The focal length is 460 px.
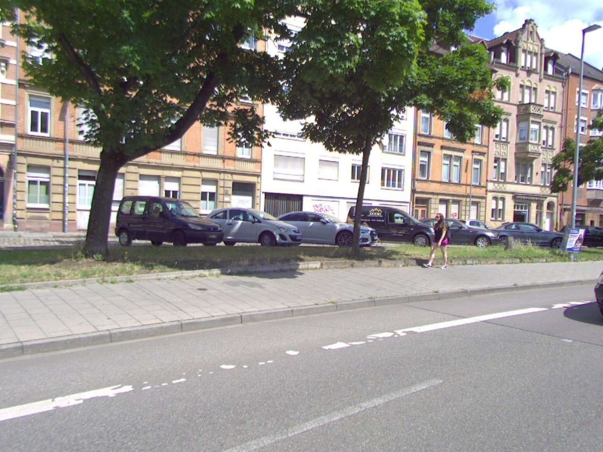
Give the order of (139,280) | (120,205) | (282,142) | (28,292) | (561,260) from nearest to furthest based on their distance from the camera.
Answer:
(28,292) → (139,280) → (120,205) → (561,260) → (282,142)

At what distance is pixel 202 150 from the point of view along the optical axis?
28.0 metres

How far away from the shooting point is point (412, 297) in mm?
9593

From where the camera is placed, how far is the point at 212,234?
590 inches

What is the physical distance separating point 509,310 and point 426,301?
1506mm

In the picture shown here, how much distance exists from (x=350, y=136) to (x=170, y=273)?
7080 millimetres

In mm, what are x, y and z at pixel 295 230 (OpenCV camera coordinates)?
(-221, 160, 16618)

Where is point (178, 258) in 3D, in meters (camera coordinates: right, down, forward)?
(-2.94, 0.75, 10.86)

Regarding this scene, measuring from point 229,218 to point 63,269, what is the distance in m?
8.25

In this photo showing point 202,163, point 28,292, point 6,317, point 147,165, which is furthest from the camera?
point 202,163

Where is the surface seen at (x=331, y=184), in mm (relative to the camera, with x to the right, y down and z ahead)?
(2099, -2854, 33144)

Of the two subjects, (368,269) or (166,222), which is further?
(166,222)

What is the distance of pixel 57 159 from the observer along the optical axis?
23562 millimetres

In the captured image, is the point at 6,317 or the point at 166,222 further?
the point at 166,222

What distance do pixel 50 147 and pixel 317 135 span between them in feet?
52.0

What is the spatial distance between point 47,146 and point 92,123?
17052 mm

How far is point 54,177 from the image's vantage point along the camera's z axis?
23.5 metres

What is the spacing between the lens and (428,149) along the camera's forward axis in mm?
38359

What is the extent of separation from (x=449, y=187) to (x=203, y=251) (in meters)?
31.3

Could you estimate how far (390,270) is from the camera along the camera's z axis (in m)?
12.5

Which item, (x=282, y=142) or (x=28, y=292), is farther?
(x=282, y=142)

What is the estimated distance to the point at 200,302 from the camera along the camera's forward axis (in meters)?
7.49

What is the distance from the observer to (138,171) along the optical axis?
25825 millimetres
